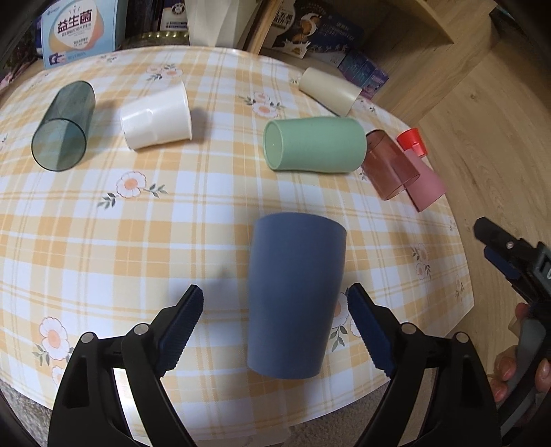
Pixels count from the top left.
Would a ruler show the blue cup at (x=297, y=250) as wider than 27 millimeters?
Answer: yes
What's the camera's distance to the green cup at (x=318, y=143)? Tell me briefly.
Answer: I'd estimate 198 millimeters.
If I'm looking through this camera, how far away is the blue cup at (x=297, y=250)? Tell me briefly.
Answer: It's 116 millimeters away.
